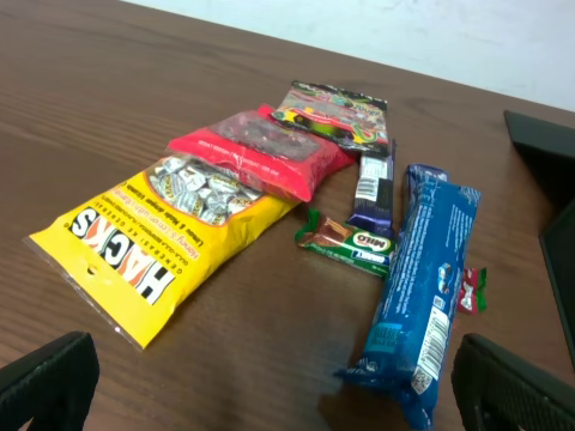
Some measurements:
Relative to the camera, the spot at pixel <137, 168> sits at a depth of 331 millimetres.
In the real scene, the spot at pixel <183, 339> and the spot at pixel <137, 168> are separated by 166 millimetres, point to point.
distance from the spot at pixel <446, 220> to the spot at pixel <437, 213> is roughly 7 millimetres
